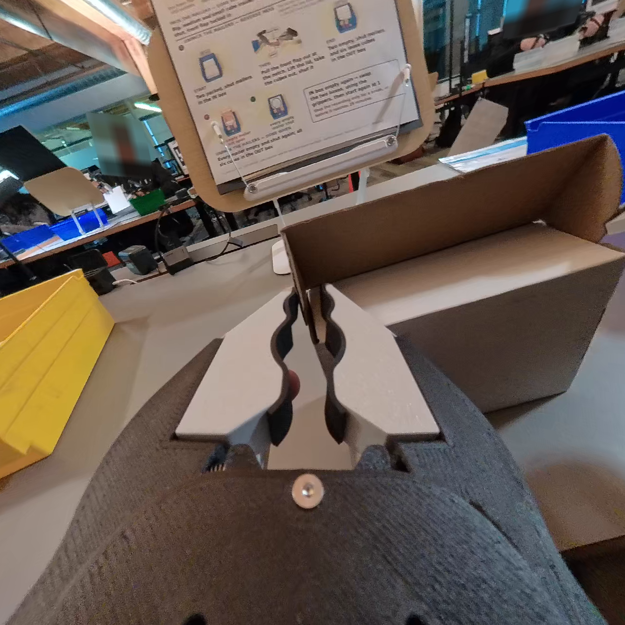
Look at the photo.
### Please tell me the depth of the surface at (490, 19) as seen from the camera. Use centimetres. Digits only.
438.9

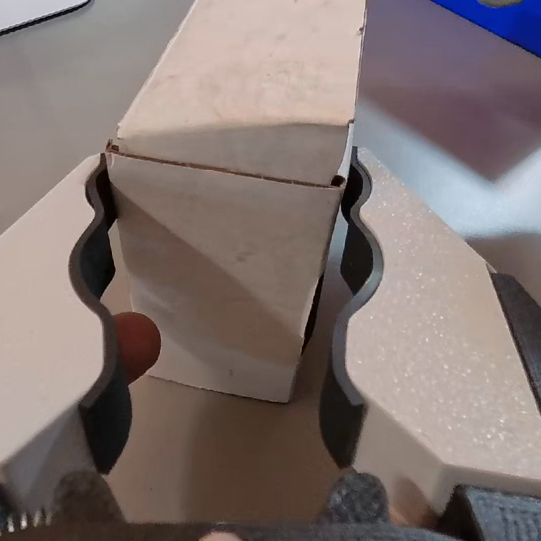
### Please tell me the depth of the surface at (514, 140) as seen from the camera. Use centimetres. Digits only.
29.7

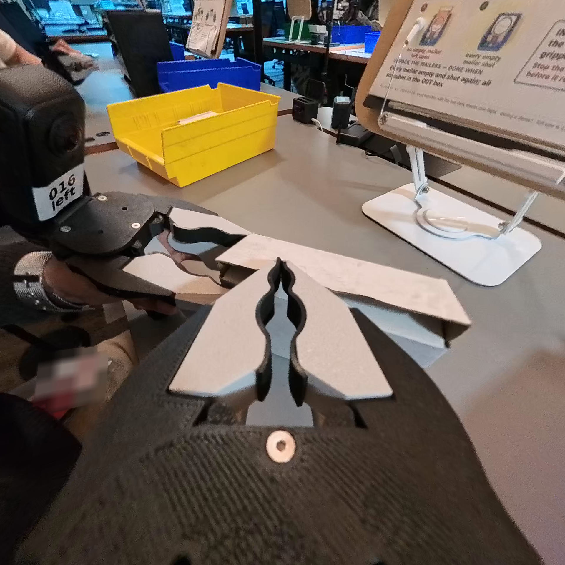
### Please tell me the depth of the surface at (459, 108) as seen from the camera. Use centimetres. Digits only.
24.0

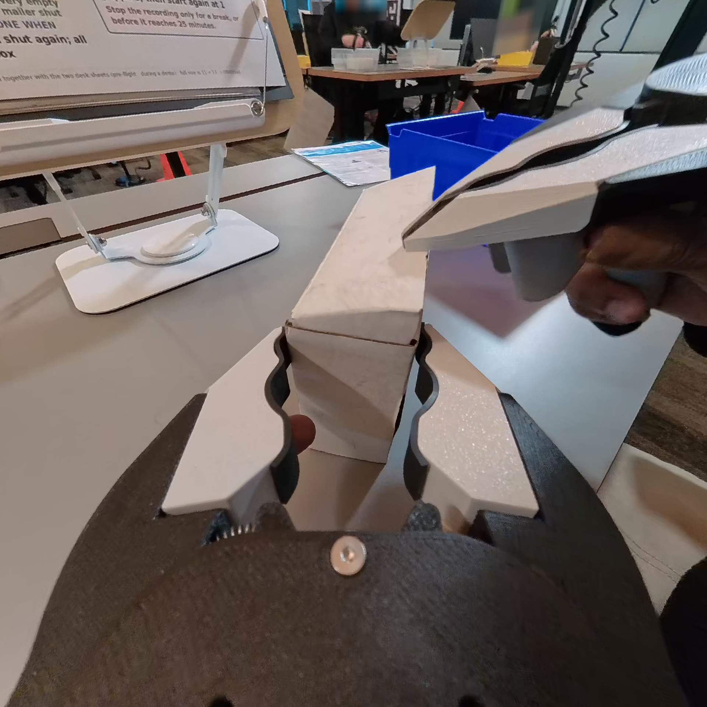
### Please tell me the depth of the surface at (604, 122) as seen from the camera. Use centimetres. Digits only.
12.0

